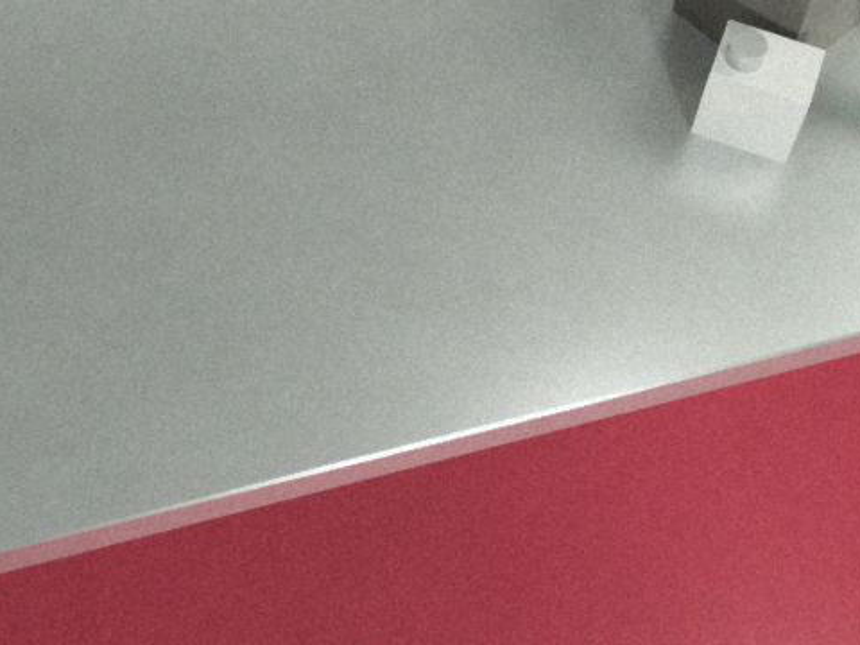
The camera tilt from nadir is 33 deg.
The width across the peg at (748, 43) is 0.03 meters.
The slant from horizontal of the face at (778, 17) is 90 deg.
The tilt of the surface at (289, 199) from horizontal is 0 deg.
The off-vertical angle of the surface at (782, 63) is 90 deg.
